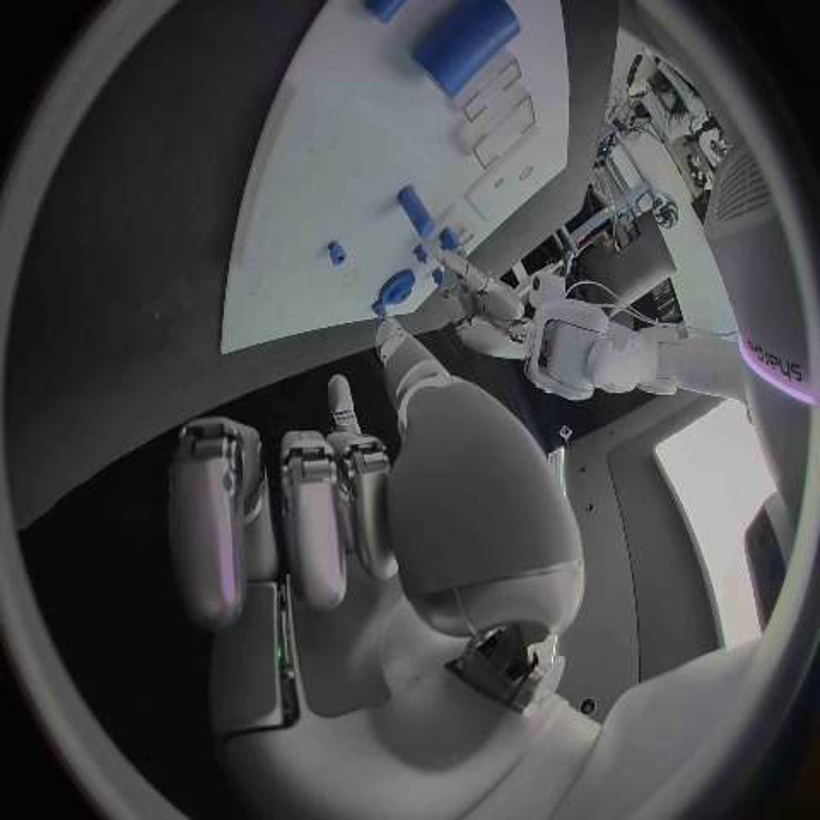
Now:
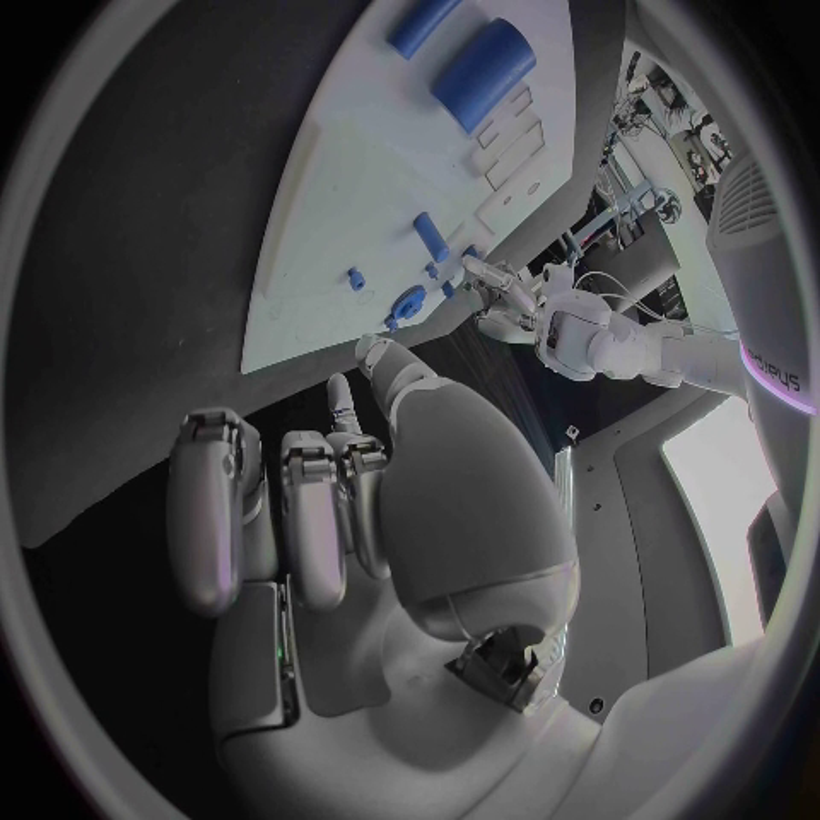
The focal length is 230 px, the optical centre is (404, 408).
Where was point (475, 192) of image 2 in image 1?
[464, 170]
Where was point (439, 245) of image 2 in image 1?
[427, 222]
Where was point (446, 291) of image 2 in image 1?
[437, 279]
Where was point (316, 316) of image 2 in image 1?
[299, 295]
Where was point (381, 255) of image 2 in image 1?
[365, 230]
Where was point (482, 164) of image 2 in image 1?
[470, 139]
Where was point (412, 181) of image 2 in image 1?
[395, 151]
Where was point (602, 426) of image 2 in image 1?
[595, 427]
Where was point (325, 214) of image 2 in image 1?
[302, 179]
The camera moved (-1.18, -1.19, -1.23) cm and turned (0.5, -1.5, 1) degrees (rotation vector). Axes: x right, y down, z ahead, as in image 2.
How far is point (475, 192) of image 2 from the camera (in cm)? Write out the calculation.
Match in image 1: (464, 170)
Lens distortion: too large to triangulate
Estimated depth ≈ 20.0 cm
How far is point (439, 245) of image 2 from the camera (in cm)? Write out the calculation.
Match in image 1: (427, 222)
Lens distortion: too large to triangulate
Estimated depth ≈ 17.5 cm
